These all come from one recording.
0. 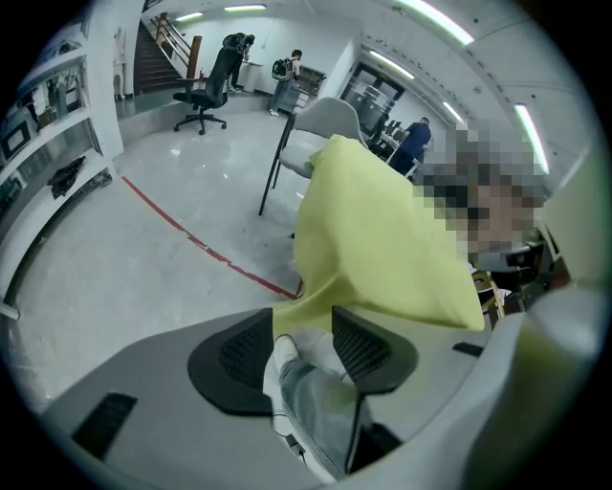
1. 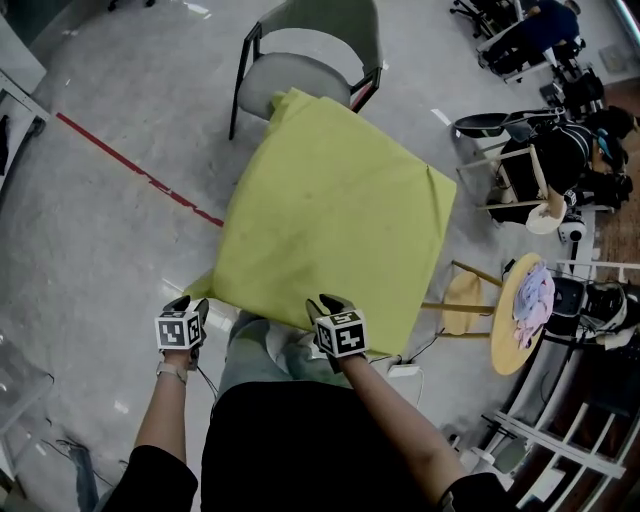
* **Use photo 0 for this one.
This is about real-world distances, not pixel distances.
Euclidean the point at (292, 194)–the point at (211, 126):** 5.2 ft
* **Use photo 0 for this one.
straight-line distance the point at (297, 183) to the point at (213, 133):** 4.2 ft
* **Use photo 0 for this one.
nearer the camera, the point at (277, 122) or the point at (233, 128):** The point at (233, 128)
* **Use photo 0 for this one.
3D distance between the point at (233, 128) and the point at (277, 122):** 3.8 ft
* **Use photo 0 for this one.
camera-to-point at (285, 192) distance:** 3.9 ft
